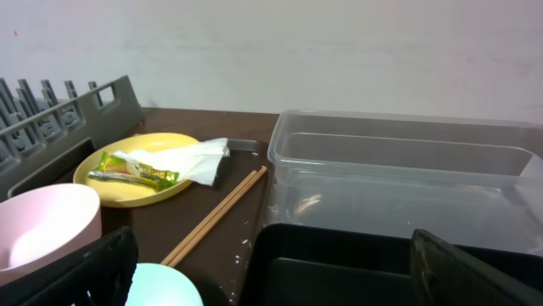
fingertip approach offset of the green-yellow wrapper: 27.3 cm.
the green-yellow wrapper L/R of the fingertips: Left.
